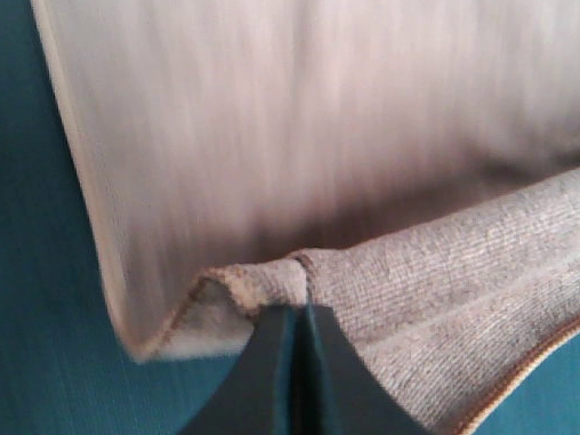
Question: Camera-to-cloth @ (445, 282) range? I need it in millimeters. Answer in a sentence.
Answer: The z-distance from the camera to the cloth @ (445, 282) is 176 mm.

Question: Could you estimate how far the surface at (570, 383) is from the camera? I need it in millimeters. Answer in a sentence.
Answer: The range from the camera to the surface at (570, 383) is 273 mm.

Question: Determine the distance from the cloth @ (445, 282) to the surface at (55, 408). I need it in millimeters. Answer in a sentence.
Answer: The distance from the cloth @ (445, 282) to the surface at (55, 408) is 125 mm.

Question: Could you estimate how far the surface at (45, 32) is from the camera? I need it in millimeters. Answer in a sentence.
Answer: The z-distance from the camera to the surface at (45, 32) is 174 mm.

